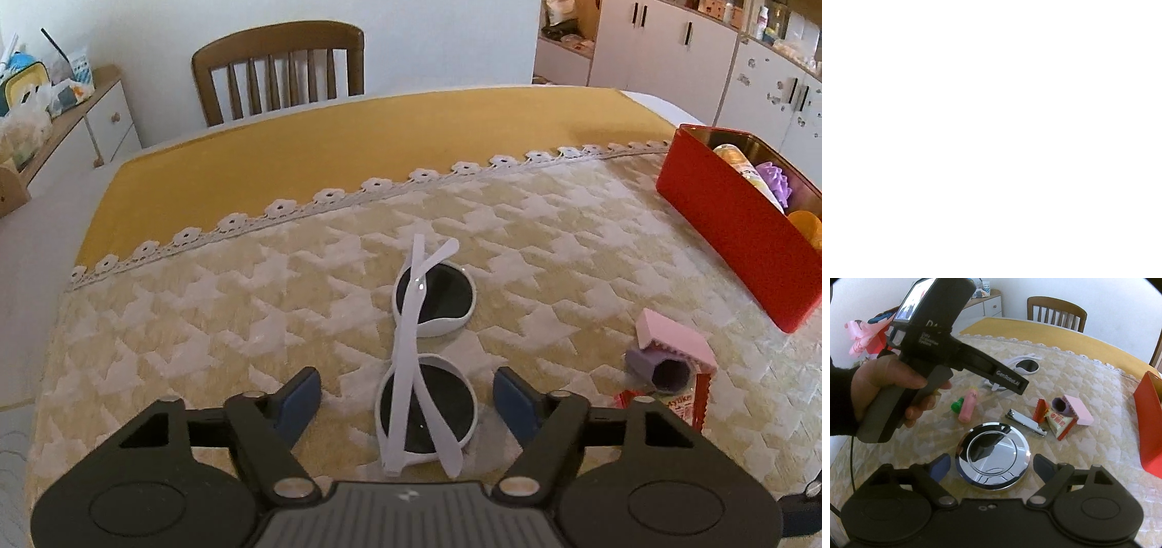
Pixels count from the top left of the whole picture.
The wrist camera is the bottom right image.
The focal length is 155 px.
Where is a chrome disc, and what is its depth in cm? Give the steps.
Pixel: (993, 456)
Endpoints: (958, 443), (1027, 468)
Size in the image = √((1027 − 958)² + (468 − 443)²) = 73 px
Real size ≈ 7.4 cm
Depth = focal length × real size / size in the image = 155 × 7.4 / 73 = 15.7 cm
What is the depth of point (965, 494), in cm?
14.9
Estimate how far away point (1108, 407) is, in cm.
20.3
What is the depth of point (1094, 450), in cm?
16.5
